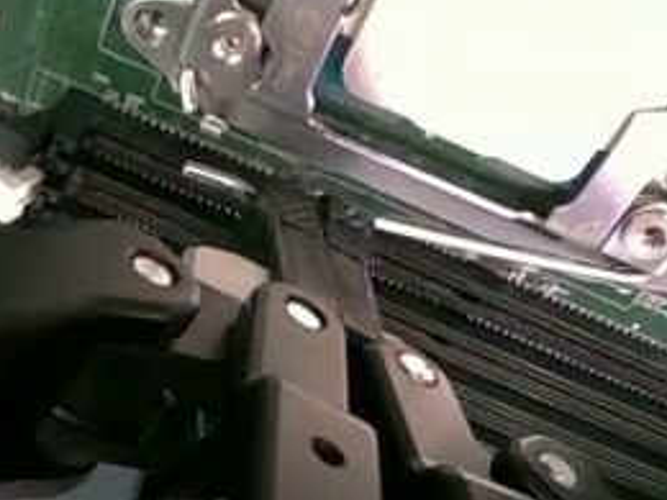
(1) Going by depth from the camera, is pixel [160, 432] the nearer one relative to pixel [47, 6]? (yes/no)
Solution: yes
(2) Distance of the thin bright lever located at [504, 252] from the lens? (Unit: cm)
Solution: ~17.0 cm
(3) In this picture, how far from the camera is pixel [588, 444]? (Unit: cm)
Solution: ~18.8 cm
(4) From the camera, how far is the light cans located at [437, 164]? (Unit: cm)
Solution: I'd need a view that shows the light cans, and this one doesn't.
